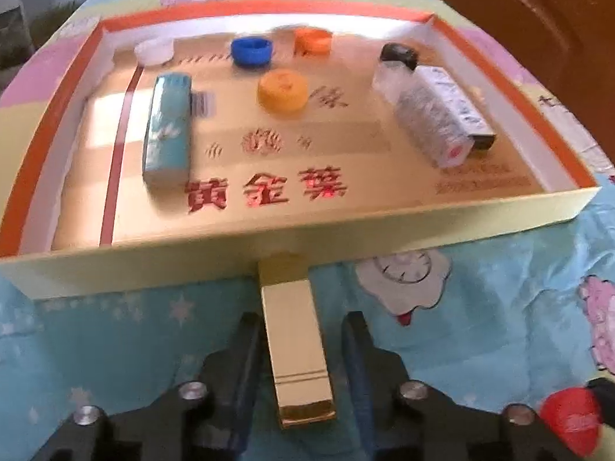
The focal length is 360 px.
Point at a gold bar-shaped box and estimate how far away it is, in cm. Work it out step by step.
Position in the image: (297, 342)
Endpoints: (267, 344), (321, 336)
Size in pixels = √((321 − 267)² + (344 − 336)²) = 55 px
Real size ≈ 1.8 cm
Distance from the camera = focal length × real size / size in pixels = 360 × 1.8 / 55 = 11.8 cm
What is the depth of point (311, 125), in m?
0.193
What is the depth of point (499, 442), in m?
0.061
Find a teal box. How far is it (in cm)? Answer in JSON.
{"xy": [167, 130], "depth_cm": 16.3}
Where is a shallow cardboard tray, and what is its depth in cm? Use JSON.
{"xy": [250, 252], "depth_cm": 12.3}
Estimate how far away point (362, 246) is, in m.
0.138
